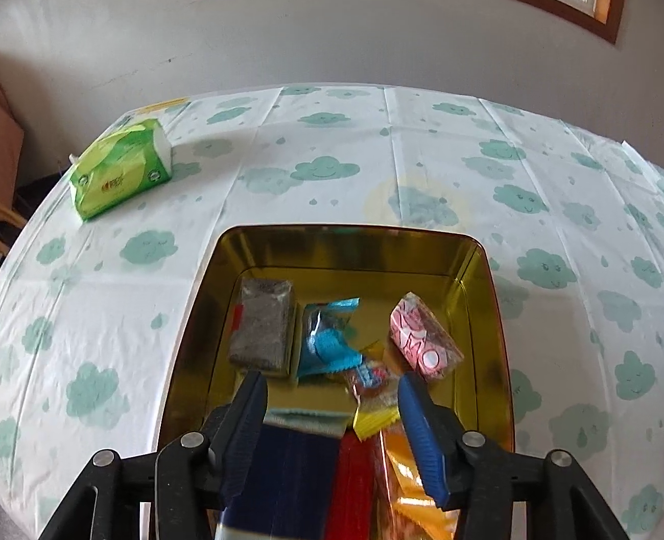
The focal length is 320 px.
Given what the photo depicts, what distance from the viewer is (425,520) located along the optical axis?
106mm

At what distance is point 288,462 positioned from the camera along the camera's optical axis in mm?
131

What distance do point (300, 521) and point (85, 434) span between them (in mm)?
187

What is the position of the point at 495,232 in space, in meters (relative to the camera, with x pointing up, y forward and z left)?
(0.037, 0.262, -0.150)

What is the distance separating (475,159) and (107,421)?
1.467 feet

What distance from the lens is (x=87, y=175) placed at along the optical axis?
0.29 metres

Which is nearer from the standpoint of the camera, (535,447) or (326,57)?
(535,447)

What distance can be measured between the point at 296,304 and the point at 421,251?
0.09m

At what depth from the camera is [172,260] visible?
10.19 inches

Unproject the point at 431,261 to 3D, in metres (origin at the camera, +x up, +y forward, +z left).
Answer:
(0.007, 0.219, -0.072)

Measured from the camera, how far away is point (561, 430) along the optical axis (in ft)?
0.51

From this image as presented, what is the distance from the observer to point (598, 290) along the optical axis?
21.9cm

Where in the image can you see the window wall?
[385, 27]

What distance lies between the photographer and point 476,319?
190 mm

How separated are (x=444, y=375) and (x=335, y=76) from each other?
115.2 centimetres

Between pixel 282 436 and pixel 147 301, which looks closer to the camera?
pixel 282 436

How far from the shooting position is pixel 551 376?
180mm

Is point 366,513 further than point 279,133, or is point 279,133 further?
point 279,133
